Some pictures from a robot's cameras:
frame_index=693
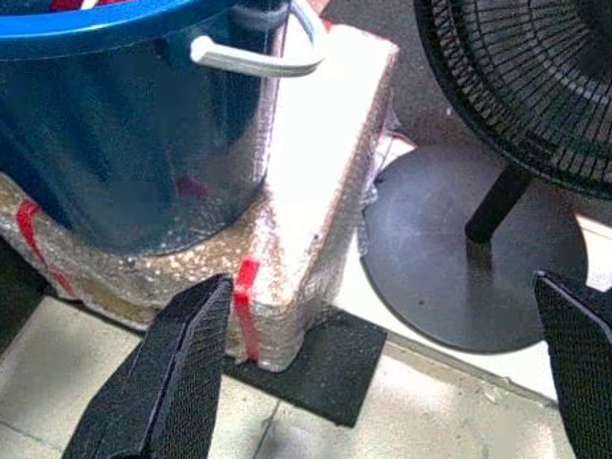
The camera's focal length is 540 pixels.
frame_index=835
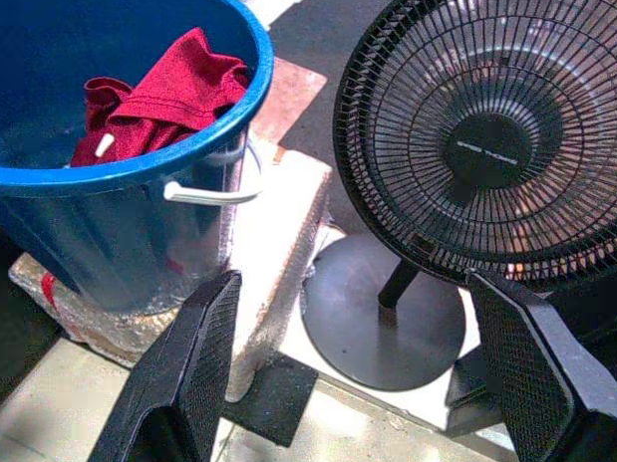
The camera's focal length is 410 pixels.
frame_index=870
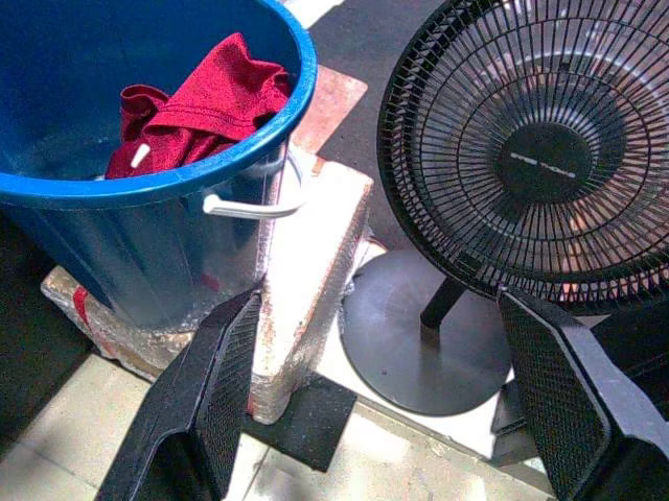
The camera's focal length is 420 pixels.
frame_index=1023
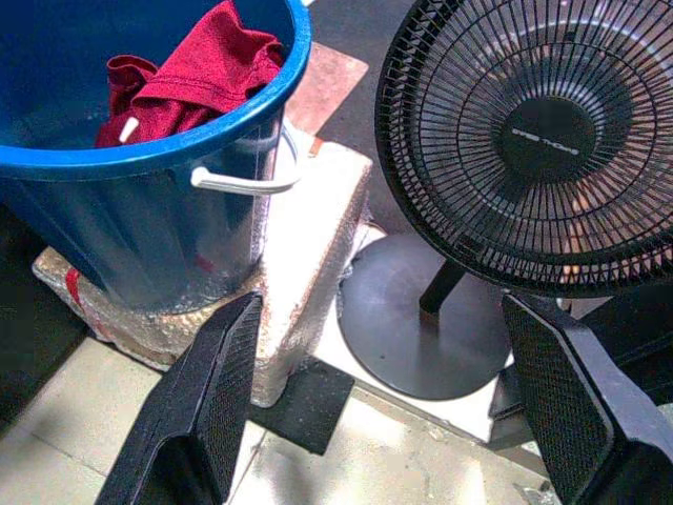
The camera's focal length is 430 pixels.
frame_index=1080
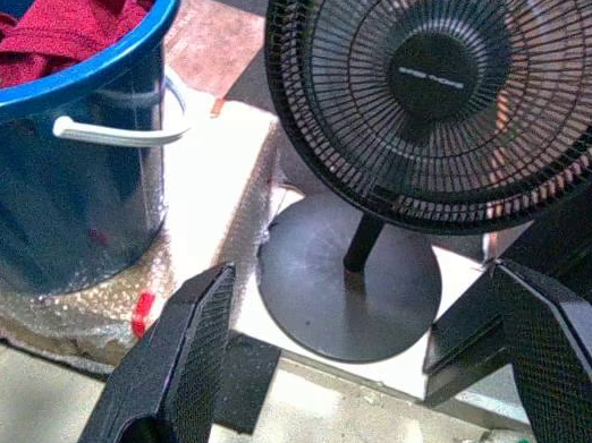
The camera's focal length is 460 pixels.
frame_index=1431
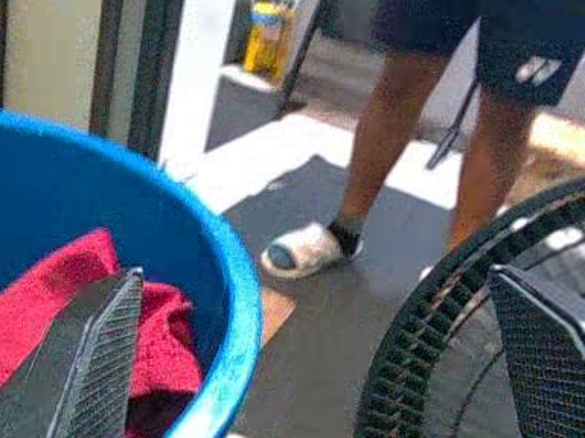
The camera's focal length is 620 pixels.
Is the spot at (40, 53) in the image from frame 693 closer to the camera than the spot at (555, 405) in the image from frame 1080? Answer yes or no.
No.
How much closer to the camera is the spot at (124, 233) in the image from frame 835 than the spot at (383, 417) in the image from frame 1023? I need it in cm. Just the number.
42.0
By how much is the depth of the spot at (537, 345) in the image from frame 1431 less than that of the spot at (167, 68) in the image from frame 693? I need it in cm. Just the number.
17.3
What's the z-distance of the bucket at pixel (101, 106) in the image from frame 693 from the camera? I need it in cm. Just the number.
28.2
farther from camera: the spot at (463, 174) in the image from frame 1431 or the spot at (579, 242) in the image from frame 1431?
spot at (463, 174) in the image from frame 1431
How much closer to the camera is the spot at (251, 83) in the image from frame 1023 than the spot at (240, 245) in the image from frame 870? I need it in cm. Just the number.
6.0
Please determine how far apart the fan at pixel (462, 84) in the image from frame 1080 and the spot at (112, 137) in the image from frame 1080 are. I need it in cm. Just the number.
29.2
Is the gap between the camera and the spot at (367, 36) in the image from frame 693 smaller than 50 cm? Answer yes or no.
No.
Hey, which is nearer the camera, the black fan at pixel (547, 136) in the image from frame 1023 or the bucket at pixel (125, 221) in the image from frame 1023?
bucket
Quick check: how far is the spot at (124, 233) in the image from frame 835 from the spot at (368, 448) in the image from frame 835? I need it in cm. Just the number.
60.7
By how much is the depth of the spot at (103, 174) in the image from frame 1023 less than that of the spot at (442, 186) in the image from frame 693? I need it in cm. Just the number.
57.2
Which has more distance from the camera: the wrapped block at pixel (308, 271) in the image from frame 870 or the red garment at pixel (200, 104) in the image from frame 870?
wrapped block
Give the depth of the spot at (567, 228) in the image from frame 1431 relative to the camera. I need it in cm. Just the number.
30.3
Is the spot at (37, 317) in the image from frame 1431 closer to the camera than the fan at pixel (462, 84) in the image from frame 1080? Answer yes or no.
Yes.
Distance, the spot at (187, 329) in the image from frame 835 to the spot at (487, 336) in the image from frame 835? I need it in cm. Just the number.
7.3
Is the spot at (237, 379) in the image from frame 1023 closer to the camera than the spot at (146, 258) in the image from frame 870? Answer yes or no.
Yes.
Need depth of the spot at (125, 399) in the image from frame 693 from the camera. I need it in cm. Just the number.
7.5
